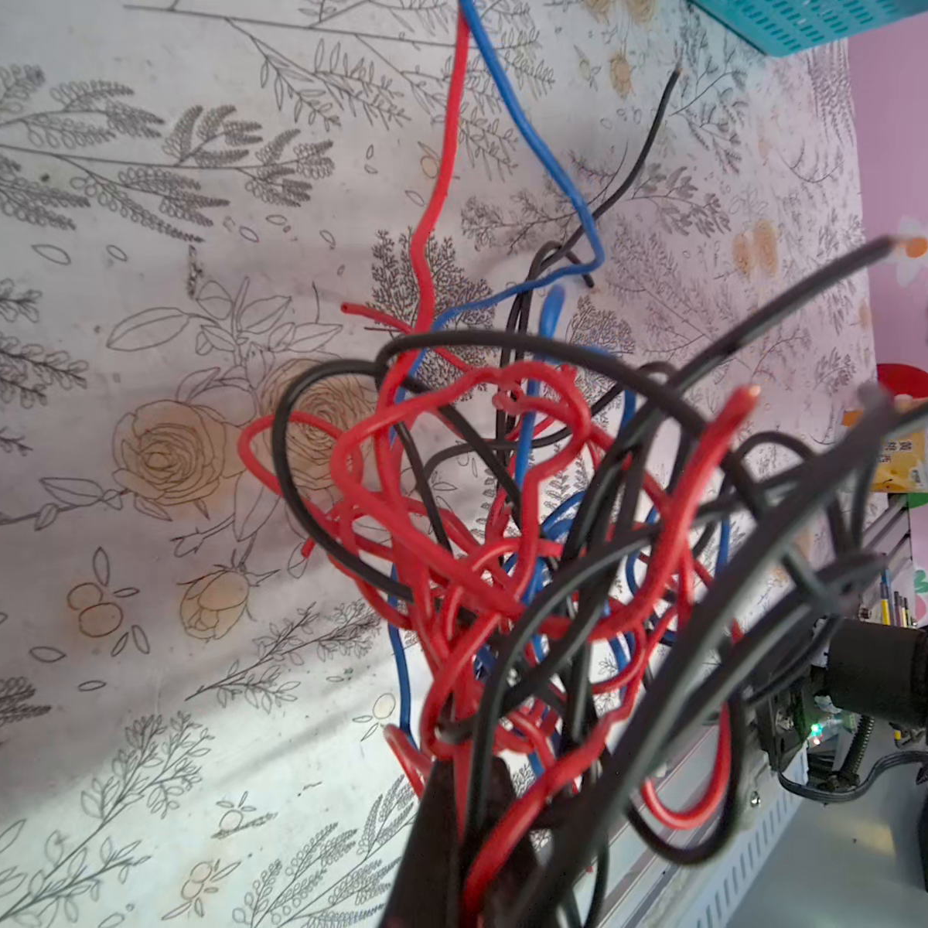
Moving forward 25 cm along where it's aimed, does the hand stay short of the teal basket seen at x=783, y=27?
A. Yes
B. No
A
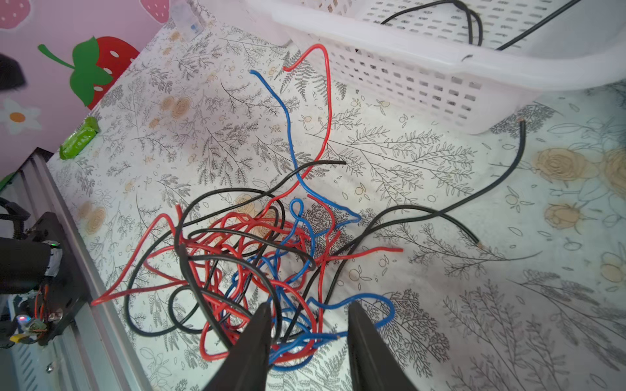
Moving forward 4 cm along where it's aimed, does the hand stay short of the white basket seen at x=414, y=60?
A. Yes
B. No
A
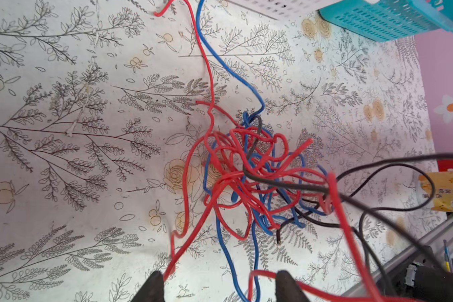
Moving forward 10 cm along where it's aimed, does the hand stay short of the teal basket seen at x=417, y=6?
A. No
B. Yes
B
